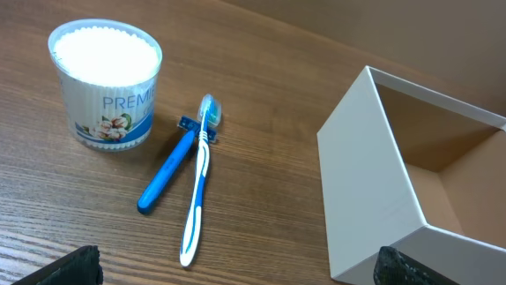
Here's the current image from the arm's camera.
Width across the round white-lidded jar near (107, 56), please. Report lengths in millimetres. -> 73
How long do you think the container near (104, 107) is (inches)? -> 4.3
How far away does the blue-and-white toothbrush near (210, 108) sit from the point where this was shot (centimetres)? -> 30.6
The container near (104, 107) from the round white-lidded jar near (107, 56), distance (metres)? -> 0.040
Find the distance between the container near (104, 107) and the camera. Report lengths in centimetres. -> 21.7
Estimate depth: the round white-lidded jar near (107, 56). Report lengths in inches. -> 8.6
